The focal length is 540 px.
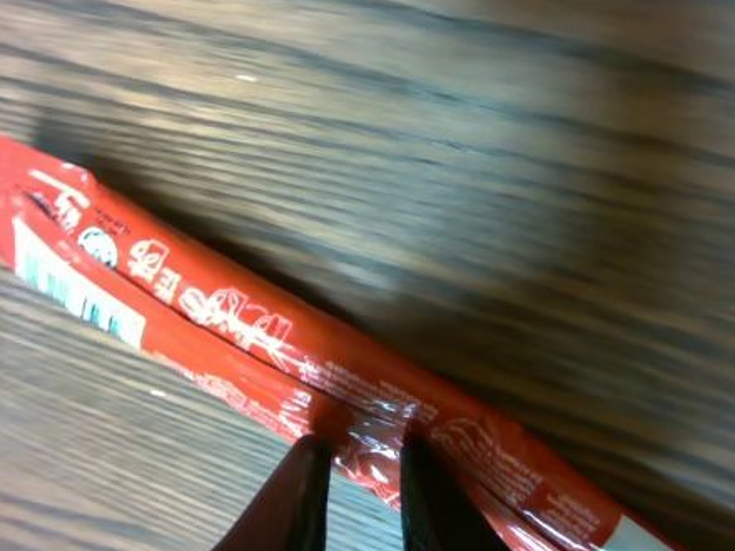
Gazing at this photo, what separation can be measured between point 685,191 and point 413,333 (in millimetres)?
46

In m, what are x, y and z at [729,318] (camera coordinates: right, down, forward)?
(0.050, 0.006, 0.075)

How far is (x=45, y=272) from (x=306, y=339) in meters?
0.06

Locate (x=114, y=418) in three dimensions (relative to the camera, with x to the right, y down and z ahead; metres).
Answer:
(-0.060, 0.034, 0.128)

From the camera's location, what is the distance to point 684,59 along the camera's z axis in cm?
6.5

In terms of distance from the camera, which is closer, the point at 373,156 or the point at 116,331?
the point at 373,156

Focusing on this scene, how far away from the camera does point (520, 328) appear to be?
86 millimetres

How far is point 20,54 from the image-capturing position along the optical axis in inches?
3.81

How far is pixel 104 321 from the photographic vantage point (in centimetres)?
10.4

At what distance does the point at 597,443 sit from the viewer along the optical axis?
8.9 cm

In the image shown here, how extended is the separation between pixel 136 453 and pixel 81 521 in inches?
1.61

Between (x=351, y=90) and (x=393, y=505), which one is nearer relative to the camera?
(x=351, y=90)

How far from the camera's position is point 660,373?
8.1 centimetres

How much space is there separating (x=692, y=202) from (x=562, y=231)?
1.7 cm

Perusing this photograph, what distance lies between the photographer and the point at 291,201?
0.09m

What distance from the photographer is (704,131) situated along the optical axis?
0.221 ft

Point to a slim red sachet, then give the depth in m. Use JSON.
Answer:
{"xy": [221, 328], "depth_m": 0.097}

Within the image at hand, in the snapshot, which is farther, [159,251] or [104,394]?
[104,394]
